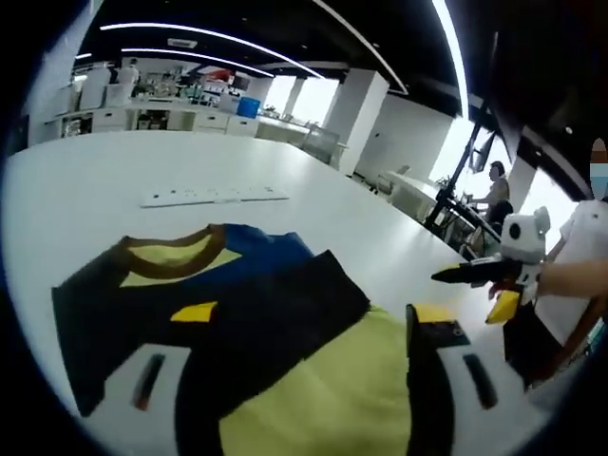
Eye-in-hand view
From the camera, how far is the spot at pixel [395, 85]?
Answer:
Maybe 3826 mm.
From the camera, how far is the spot at pixel [309, 79]?
Answer:
Maybe 5397 mm.
From the camera, how far is the spot at pixel [180, 206]?
Answer:
Maybe 255 mm.
From the camera, how far is the spot at pixel [293, 194]?
Answer:
Maybe 444 mm.
From the camera, how far is the spot at pixel [369, 373]?
Answer:
Maybe 137 mm.
From the camera, how far is the spot at pixel [201, 85]?
Answer:
Maybe 4234 mm.
